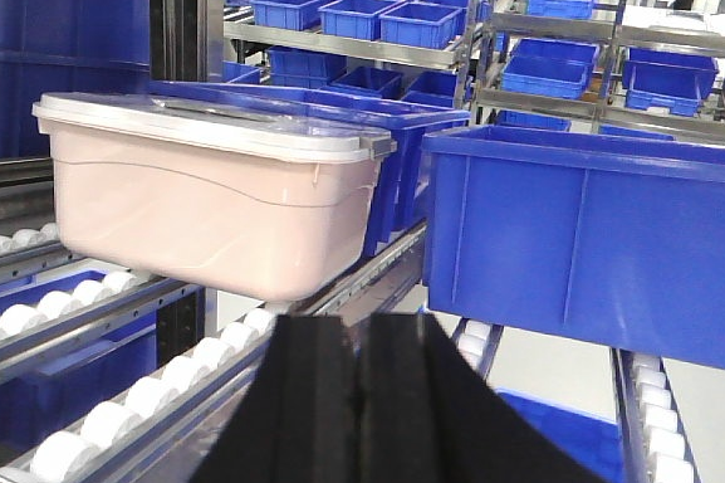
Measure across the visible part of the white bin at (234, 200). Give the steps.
Actual span: about 30.0 cm
Edge pixels: (54, 180), (368, 216)
Span in the image = sqrt((368 - 54)^2 + (216 - 180)^2) = 316 px
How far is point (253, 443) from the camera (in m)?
0.080
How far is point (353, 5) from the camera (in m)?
2.833
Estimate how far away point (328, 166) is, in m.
0.499
